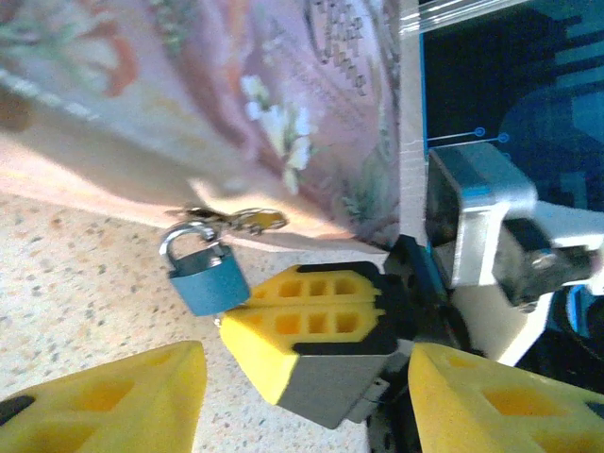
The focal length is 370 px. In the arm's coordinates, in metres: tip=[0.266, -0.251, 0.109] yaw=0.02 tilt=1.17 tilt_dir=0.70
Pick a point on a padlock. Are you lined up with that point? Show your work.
Padlock: at (205, 276)
Where the gripper would land if lowered vertically: (85, 332)
Offset right in the image ≈ 0.013 m
Offset up in the image ≈ 0.022 m
Image right, in the arm's axes = (cos(yaw), sin(yaw)) = (cos(0.02), sin(0.02)) = (1.000, 0.020)
Image up, in the arm's axes = (-sin(yaw), cos(yaw)) = (-0.020, 1.000)
Move = offset right * image right + offset up * image up = 0.013 * (1.000, 0.020) + 0.022 * (-0.020, 1.000) = (0.013, 0.022) m
Goal = tip + move = (0.266, -0.251) + (0.013, 0.022) = (0.279, -0.229) m
Distance to move = sqrt(0.013^2 + 0.022^2) = 0.026 m
Lined up (within 0.02 m)? 0.026 >= 0.02, so no
